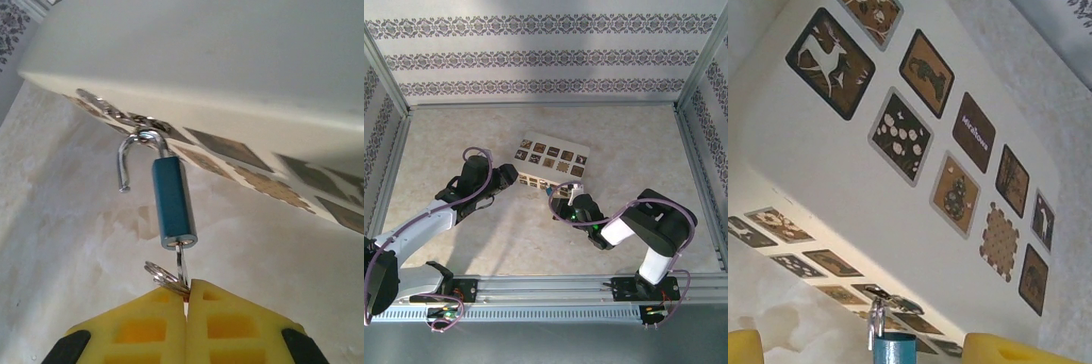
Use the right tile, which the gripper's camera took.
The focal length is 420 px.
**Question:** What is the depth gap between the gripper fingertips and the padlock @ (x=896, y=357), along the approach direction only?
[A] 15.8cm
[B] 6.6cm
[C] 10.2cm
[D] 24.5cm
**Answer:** C

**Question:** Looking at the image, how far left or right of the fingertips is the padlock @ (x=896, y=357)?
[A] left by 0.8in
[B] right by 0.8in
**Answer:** B

